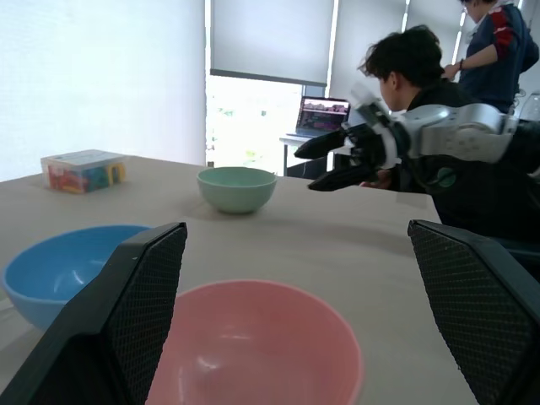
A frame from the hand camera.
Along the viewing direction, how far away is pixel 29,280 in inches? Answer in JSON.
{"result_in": 10.9}

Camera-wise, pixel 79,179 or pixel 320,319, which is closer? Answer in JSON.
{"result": "pixel 320,319"}

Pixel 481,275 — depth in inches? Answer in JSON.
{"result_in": 2.8}

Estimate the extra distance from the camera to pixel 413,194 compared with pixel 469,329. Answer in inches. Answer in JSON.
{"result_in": 24.0}

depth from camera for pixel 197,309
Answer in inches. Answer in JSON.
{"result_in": 9.9}

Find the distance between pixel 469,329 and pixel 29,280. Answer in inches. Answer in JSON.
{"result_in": 12.5}

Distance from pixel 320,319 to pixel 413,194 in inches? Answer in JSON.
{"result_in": 21.0}

